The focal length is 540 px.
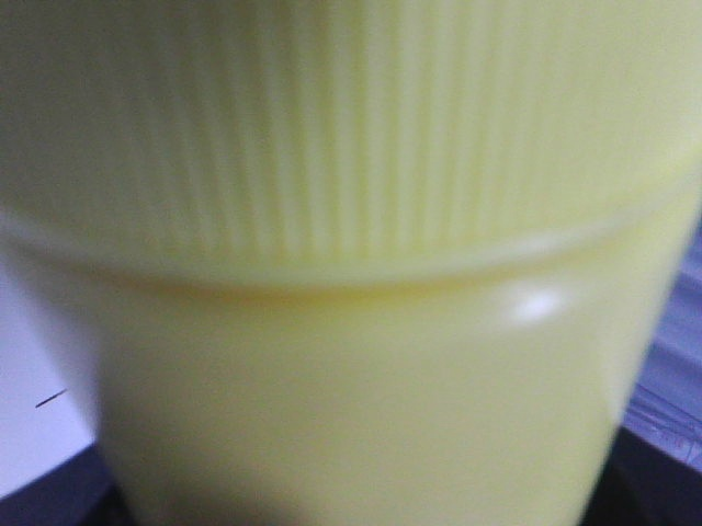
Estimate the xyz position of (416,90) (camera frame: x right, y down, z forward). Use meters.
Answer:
(0.014, -0.033, 0.112)

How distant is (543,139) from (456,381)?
7.6 centimetres

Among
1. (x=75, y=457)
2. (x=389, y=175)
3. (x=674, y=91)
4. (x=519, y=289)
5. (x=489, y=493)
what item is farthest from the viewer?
(x=674, y=91)

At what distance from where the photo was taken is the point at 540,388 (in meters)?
0.117

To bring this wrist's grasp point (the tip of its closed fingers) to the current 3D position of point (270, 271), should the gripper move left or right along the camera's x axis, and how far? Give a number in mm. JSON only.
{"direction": "left", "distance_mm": 17}

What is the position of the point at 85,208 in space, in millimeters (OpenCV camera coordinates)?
(-51, -8, 105)

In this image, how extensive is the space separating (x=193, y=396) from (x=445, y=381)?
0.043 m

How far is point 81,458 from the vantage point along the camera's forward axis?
0.267 feet

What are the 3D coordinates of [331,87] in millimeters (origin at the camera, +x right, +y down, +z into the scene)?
(-3, -32, 107)

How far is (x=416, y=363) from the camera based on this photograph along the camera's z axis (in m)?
0.098

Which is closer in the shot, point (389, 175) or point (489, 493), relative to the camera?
point (489, 493)

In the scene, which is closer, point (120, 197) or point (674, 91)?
point (120, 197)

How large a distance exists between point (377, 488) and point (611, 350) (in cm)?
12.4

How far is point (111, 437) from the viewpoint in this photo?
7.5 centimetres

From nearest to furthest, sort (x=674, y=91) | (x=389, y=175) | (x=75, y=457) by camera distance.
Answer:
(x=75, y=457) → (x=389, y=175) → (x=674, y=91)

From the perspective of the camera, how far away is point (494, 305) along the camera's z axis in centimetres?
12.4

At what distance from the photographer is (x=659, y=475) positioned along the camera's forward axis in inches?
3.32

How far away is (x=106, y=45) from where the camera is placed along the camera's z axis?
0.344 ft

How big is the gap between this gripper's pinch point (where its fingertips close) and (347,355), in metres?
0.039

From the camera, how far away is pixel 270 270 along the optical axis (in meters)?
0.102

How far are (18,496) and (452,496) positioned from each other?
53mm

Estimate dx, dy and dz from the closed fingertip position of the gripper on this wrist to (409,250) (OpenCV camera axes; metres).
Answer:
(0.011, -0.032, 0.008)

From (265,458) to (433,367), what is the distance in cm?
3.7

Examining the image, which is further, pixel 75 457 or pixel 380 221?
pixel 380 221

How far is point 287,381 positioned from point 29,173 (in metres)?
0.058

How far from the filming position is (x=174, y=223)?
0.118m

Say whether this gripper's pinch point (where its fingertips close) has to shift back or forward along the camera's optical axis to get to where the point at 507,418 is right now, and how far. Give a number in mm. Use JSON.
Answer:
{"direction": "back", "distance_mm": 21}
